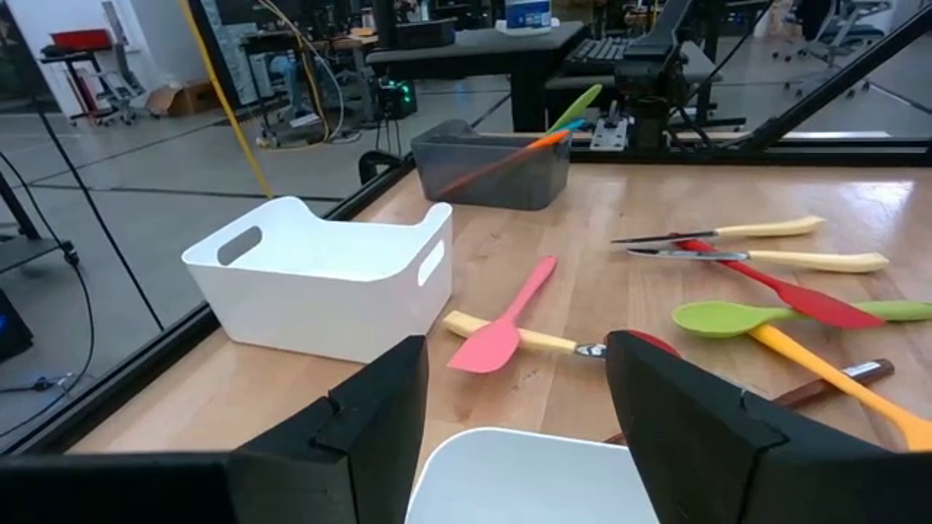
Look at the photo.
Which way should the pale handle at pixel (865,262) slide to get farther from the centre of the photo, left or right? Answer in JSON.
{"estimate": "right"}
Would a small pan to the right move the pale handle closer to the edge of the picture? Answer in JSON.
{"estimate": "no"}
